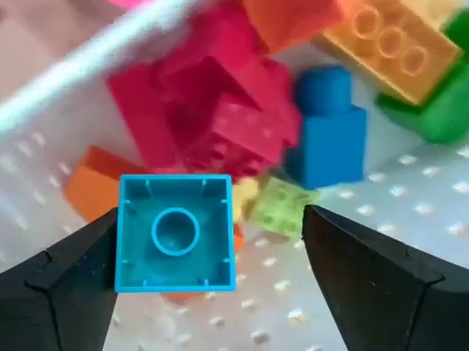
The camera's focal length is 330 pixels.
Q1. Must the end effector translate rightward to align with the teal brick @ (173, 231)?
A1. No.

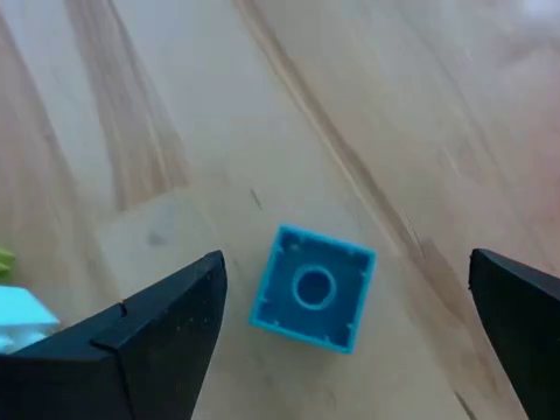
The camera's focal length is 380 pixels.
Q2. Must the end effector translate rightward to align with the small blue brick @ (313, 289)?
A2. No.

